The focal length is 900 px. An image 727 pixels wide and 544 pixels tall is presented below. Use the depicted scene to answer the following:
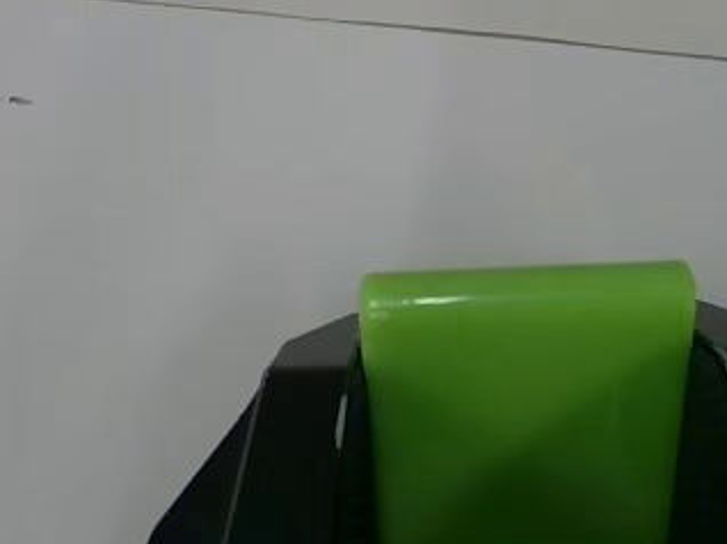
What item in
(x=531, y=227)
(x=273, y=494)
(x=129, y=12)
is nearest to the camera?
(x=273, y=494)

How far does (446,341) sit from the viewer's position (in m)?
0.08

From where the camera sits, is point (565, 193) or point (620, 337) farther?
point (565, 193)

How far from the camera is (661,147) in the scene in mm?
122

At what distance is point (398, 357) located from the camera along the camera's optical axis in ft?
0.26

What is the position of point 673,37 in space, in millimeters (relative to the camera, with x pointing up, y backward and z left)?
(36, -134, -47)

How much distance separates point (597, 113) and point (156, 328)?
67mm

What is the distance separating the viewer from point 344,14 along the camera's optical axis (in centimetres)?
14.4

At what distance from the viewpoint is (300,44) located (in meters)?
0.14

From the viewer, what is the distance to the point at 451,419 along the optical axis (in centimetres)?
8.0

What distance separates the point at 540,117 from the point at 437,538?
0.07 m

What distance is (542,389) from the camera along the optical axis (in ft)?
0.26

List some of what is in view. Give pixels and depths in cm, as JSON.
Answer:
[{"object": "light green block", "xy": [522, 414], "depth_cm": 7.9}]

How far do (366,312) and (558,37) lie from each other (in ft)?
0.25

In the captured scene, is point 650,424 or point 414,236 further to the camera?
point 414,236

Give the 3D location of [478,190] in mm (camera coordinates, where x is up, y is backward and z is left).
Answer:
(11, -120, -16)

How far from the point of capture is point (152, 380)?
10.7cm
